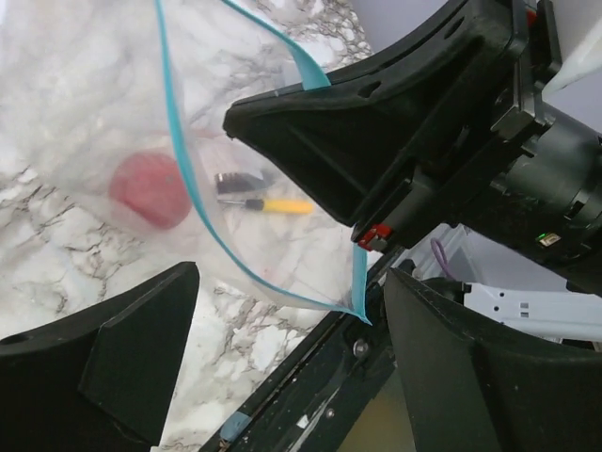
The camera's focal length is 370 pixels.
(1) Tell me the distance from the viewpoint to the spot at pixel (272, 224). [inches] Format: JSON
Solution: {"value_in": 18.8}
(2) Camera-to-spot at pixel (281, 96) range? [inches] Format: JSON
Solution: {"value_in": 6.3}
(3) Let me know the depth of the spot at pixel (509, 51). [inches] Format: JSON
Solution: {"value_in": 4.0}
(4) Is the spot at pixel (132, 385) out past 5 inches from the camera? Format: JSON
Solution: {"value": false}
